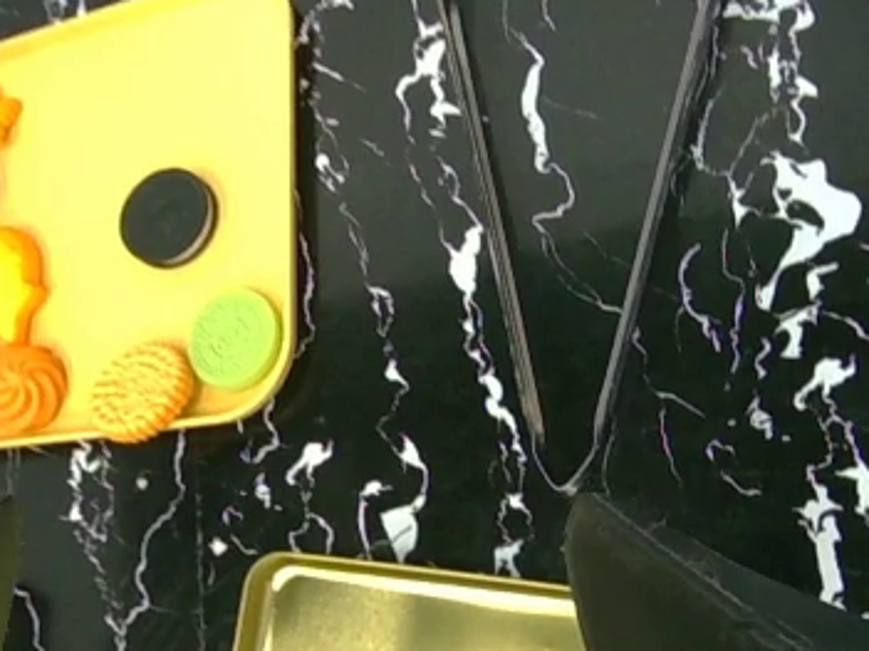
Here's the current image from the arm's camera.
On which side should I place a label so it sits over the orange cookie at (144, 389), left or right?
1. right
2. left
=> 2. left
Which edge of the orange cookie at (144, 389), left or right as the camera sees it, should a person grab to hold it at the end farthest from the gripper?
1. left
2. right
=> 1. left
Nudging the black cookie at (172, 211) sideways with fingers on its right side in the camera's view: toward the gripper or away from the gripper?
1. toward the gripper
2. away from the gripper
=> 2. away from the gripper
